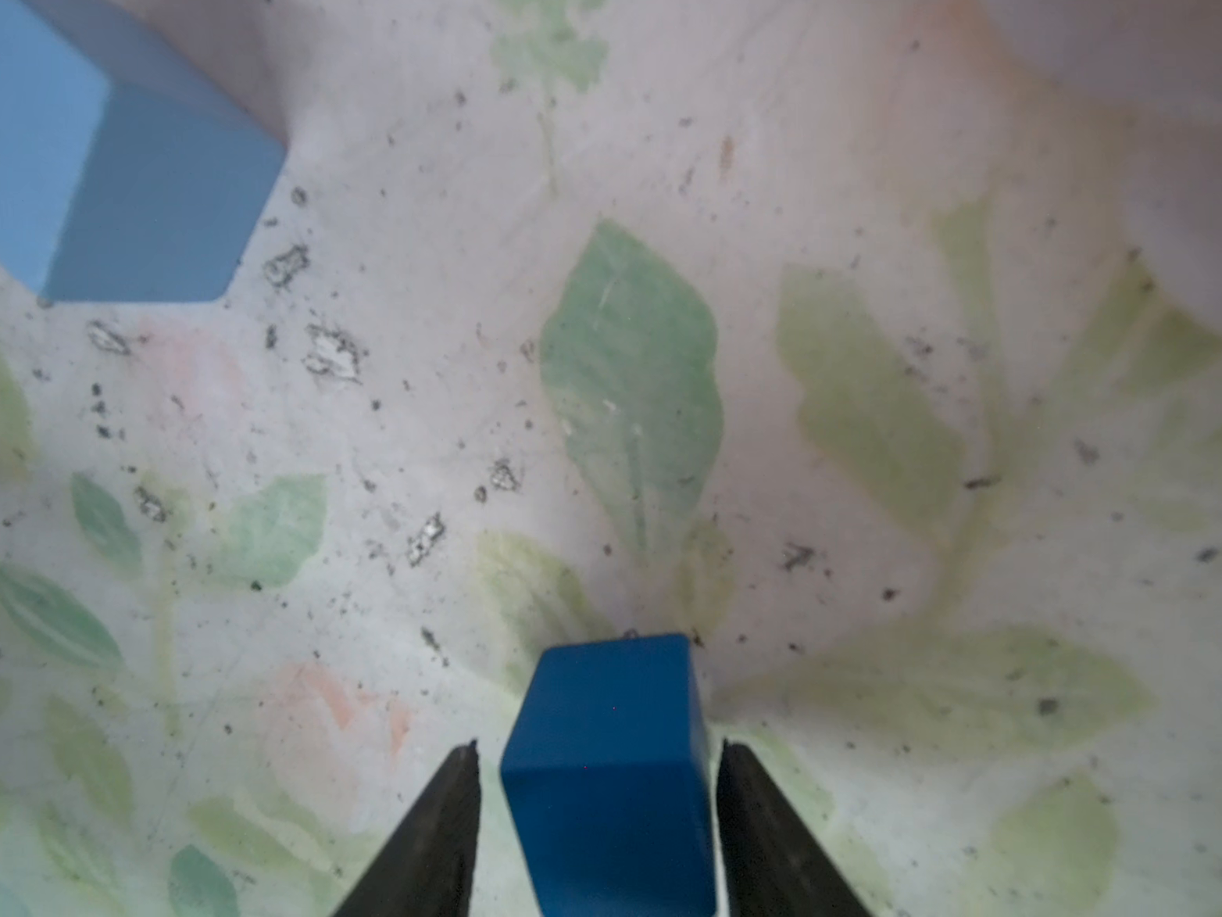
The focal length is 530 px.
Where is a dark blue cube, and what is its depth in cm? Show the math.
Pixel: (605, 755)
Opposite edges: (505, 788), (704, 775)
Size in pixels = √((704 − 505)² + (788 − 775)²) = 199 px
True size ≈ 3.0 cm
Depth = focal length × true size / size in pixels = 530 × 3.0 / 199 = 8.0 cm
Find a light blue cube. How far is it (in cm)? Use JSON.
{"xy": [43, 120], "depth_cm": 6.3}
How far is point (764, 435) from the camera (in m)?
0.090
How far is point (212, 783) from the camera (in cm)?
13.3
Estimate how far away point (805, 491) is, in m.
0.091
